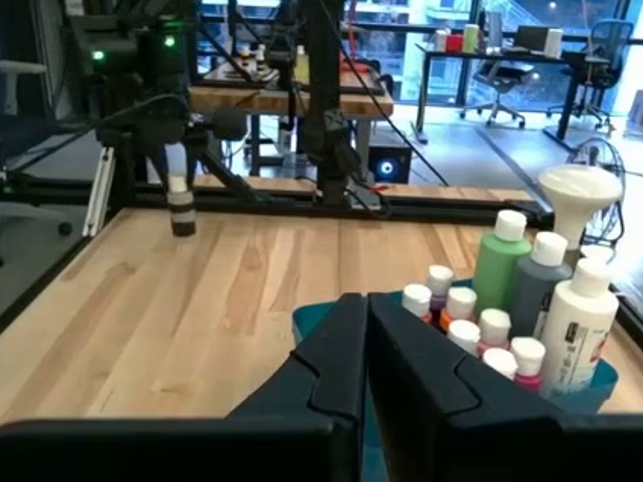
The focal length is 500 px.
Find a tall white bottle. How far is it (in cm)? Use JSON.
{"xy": [584, 303], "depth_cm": 39.5}
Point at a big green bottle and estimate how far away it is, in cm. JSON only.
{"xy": [504, 246], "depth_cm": 47.9}
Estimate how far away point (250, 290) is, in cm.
63.9
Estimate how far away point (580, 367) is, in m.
0.403
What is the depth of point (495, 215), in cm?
85.2
